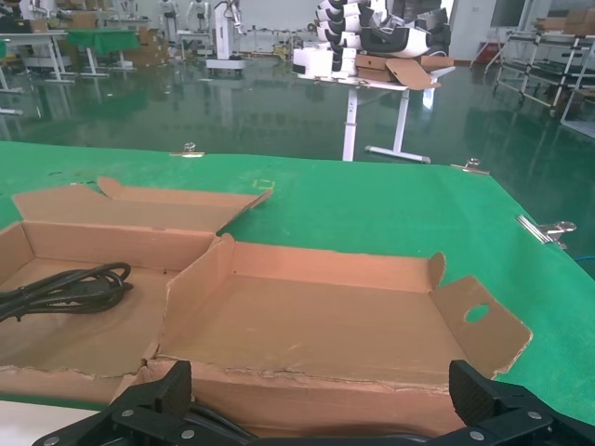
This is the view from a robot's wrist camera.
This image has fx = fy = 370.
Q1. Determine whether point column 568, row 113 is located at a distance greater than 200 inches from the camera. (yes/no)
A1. no

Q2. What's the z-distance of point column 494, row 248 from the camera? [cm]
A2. approximately 47.5 centimeters

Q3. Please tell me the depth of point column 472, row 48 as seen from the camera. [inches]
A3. approximately 187.8 inches

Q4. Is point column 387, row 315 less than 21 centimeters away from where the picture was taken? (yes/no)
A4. no

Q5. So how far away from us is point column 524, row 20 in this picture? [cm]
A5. approximately 428.4 centimeters

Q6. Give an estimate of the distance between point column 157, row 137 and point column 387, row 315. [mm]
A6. approximately 2827 millimeters

